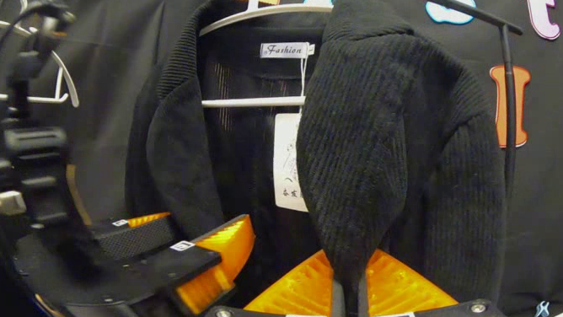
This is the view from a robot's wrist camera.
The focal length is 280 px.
distance from camera to the black jacket seen at x=384, y=144	0.124 metres
the paper tag seen at x=288, y=161 or the surface at x=302, y=278 farther away	the paper tag seen at x=288, y=161
the surface at x=372, y=209-to-surface at x=179, y=51 depth gap	0.114 metres
range the black jacket seen at x=384, y=144 to the surface at x=179, y=51	0.218 metres
nearest pick (the surface at x=522, y=61, the surface at x=126, y=147)	the surface at x=522, y=61
further back: the surface at x=254, y=67 or the surface at x=560, y=150	the surface at x=560, y=150
